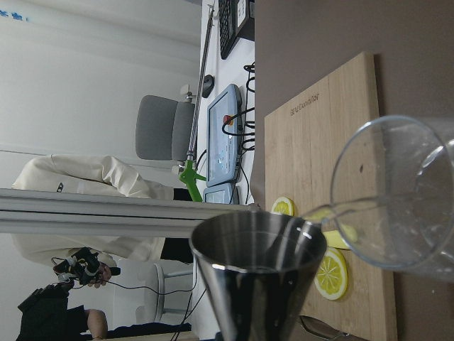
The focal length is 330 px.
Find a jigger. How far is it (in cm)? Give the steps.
Position in the image: (248, 295)
Edge pixels: (202, 275), (314, 275)
Size in the image = 314 - 202 = 112 px
Physical size ≈ 6.5 cm
Distance = focal length × physical size / size in the image = 330 × 6.5 / 112 = 19.2 cm
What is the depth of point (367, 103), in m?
0.383
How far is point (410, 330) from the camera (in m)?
0.323
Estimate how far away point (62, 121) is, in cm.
228.1
